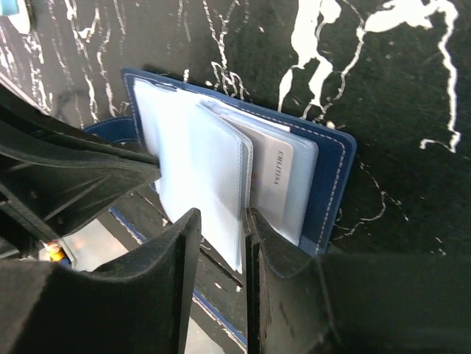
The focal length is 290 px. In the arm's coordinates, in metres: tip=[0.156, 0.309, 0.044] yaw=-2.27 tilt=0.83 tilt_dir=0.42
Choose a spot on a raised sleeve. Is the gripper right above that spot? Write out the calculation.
Raised sleeve: pixel (213, 162)
Where the gripper would land: (233, 204)
Error right in the picture ≈ -0.017 m
Error up in the picture ≈ 0.018 m
Picture right, in the arm's axes = (cos(yaw), sin(yaw)) = (cos(-2.27), sin(-2.27)) = (-0.644, -0.765)
Picture up, in the arm's axes = (-sin(yaw), cos(yaw)) = (0.765, -0.644)
Move = error right × picture right + error up × picture up = -0.017 × (-0.644, -0.765) + 0.018 × (0.765, -0.644) = (0.025, 0.001) m
Target = tip + move = (0.156, 0.309) + (0.025, 0.001) = (0.181, 0.310) m
Length of the move = √(0.025² + 0.001²) = 0.025 m
Lined up (within 0.02 m)? 0.025 ≥ 0.02, so no
